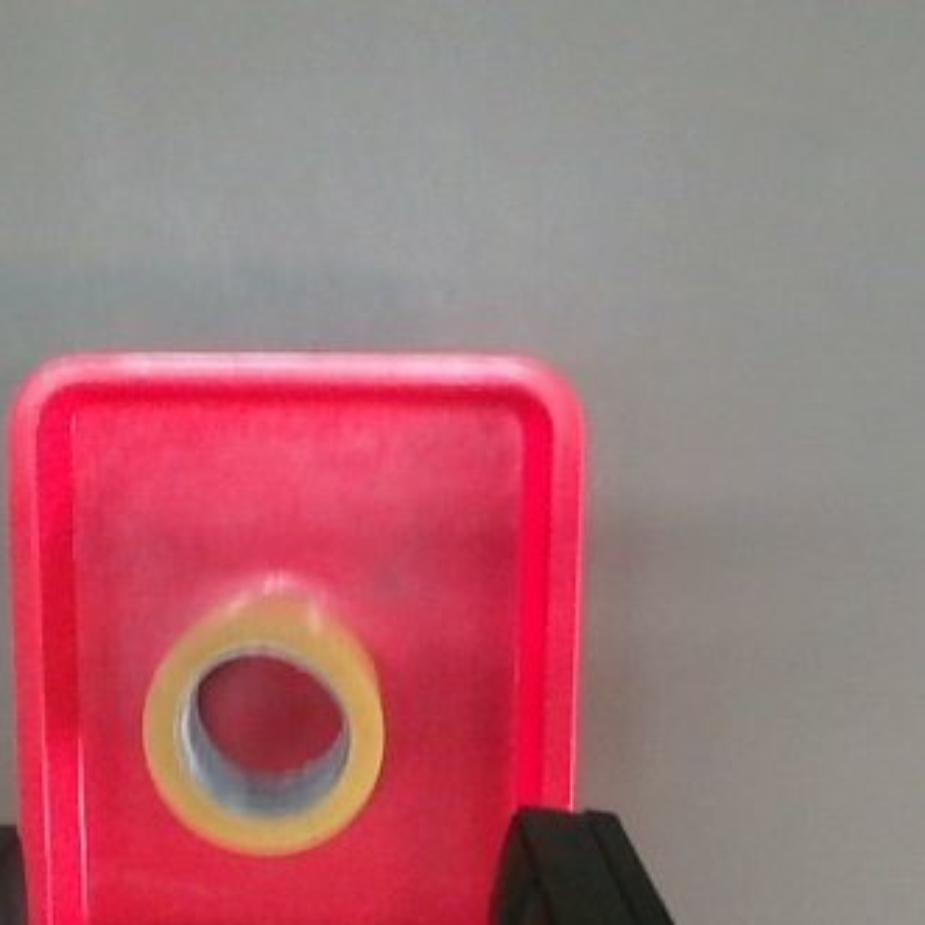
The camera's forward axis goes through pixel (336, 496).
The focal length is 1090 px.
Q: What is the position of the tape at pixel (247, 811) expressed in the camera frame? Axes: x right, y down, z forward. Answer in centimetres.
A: [-4.2, 14.7, 50.5]
